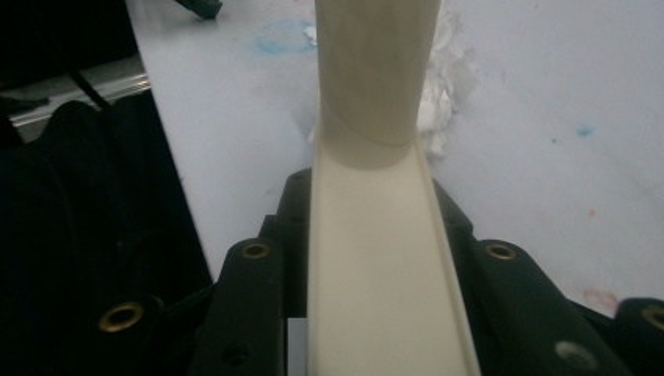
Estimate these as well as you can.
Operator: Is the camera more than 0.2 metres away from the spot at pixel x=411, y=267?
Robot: No
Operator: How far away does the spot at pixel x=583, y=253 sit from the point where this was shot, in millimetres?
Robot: 163
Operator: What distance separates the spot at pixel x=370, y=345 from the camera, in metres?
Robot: 0.062
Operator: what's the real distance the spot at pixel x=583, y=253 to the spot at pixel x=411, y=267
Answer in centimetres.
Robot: 13.8
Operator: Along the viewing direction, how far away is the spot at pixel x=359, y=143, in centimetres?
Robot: 9.3
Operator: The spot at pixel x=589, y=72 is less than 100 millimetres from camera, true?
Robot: No
